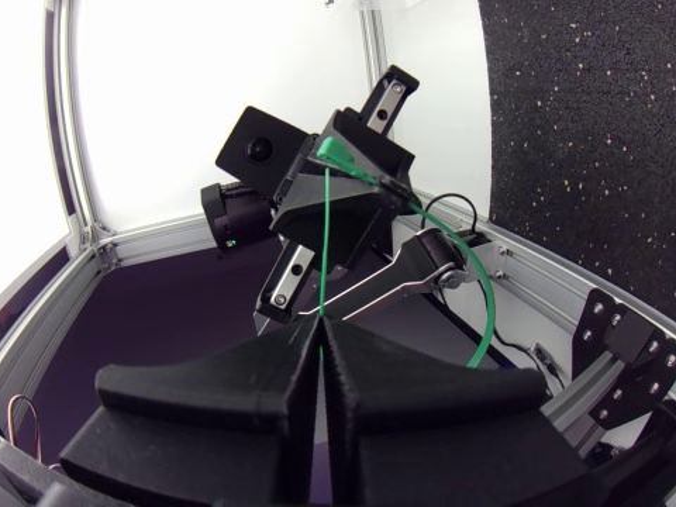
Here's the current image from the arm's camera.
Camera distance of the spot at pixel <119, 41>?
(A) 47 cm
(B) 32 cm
A
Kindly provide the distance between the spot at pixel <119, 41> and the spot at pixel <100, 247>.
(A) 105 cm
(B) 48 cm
B
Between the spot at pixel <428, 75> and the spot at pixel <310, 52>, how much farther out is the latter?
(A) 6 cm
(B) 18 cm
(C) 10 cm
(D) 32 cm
C
